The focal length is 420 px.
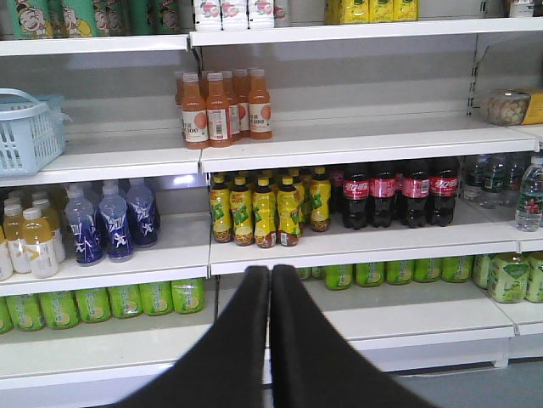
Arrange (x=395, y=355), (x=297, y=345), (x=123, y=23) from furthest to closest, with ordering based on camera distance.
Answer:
1. (x=395, y=355)
2. (x=123, y=23)
3. (x=297, y=345)

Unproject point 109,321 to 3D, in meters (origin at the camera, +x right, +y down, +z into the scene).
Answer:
(-0.508, 0.411, 1.343)

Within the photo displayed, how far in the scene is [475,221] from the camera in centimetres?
133.9

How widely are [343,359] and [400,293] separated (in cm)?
143.9

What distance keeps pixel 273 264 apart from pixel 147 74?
70.1cm

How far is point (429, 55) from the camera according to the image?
4.448 ft

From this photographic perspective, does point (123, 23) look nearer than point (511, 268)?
Yes

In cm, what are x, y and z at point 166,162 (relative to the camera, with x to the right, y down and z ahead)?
(-25.5, -7.3, 104.7)

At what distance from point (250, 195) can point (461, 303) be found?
2.517 ft

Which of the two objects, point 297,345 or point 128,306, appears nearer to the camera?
point 297,345

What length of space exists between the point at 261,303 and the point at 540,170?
1.352 metres

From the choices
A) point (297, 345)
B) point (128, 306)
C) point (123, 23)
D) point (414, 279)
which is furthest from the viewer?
point (414, 279)

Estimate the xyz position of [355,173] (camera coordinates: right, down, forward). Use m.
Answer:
(0.258, -0.055, 1.263)

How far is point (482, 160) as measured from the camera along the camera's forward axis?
142.0 centimetres

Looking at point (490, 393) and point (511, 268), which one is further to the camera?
point (511, 268)

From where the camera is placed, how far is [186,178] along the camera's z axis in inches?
56.56

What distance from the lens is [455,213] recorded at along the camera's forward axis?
54.91 inches

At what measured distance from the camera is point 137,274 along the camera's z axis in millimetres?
1141

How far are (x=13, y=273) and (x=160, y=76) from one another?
0.696m

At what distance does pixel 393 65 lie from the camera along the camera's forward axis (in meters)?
1.360

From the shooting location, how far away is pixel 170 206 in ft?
4.834

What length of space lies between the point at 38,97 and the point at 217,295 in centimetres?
82.0

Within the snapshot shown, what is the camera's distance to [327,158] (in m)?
1.077
